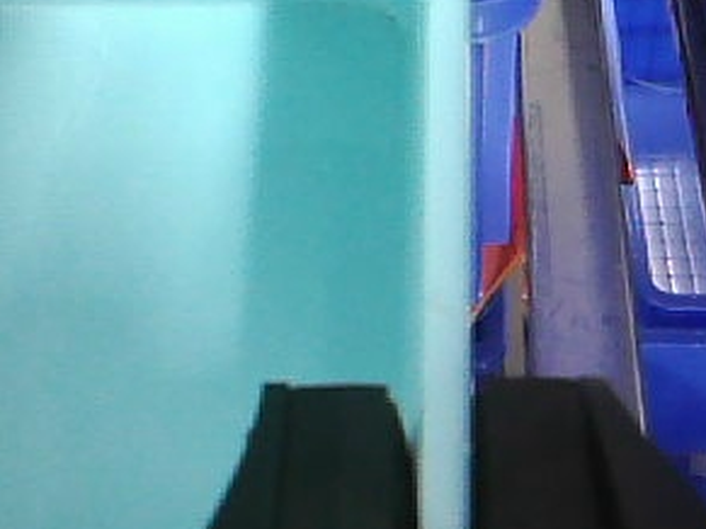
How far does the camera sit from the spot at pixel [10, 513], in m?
0.232 metres
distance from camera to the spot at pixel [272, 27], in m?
0.245 metres
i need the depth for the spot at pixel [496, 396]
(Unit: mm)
112 millimetres
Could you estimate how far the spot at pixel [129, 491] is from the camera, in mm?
232 millimetres
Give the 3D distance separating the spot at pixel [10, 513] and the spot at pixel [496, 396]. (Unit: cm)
14.6 centimetres
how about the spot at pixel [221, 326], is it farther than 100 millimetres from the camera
yes
